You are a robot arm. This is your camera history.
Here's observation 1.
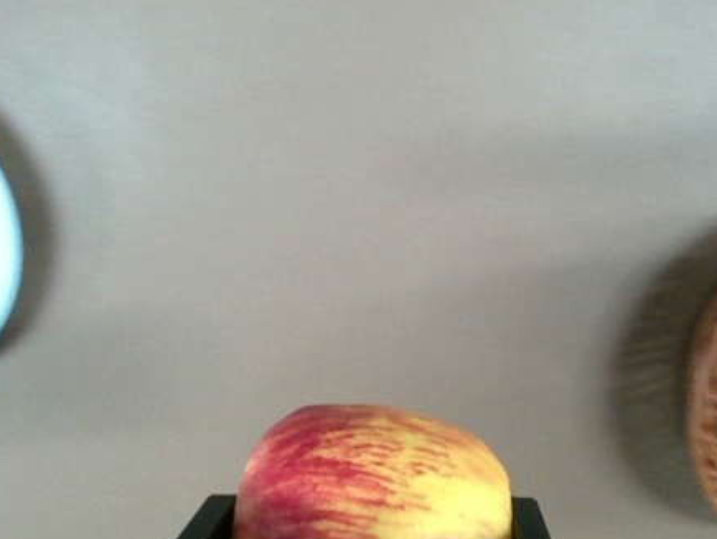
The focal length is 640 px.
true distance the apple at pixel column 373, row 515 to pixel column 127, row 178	32.4 cm
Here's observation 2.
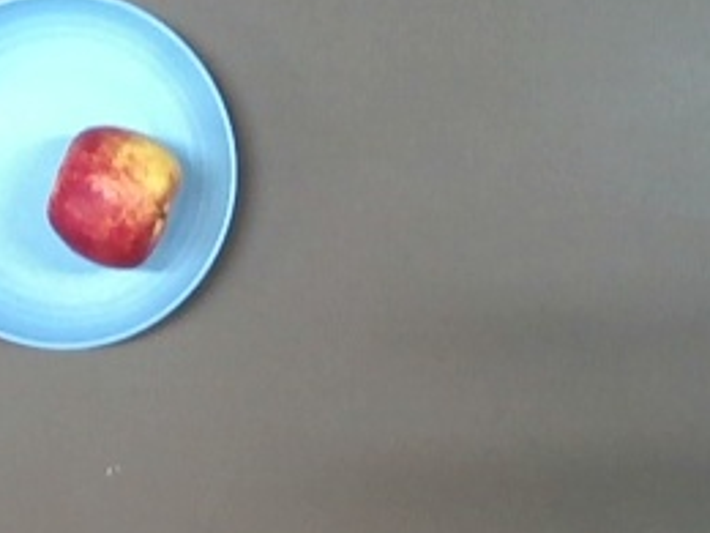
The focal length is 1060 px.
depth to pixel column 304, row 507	63.6 cm
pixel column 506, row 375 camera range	64.2 cm
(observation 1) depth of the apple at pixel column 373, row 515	11.5 cm
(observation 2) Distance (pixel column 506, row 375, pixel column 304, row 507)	14.3 cm
